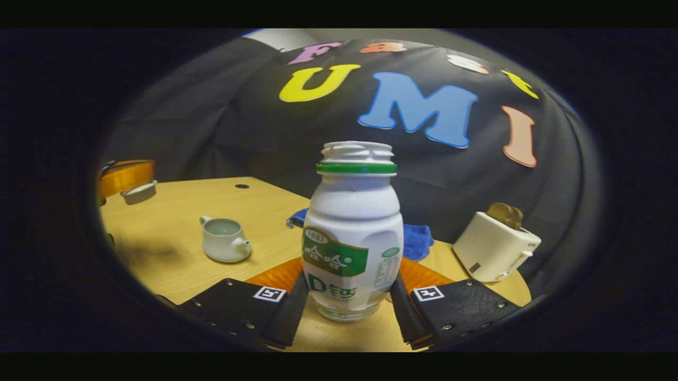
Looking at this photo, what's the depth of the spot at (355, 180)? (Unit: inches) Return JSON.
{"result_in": 3.0}
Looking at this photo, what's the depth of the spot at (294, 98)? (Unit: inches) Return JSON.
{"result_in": 19.7}
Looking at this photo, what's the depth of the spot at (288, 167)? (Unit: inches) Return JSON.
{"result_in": 23.3}
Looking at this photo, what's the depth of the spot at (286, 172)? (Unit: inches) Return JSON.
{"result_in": 23.7}
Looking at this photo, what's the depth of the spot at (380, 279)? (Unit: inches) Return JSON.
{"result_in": 3.4}
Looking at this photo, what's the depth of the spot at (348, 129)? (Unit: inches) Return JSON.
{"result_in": 18.1}
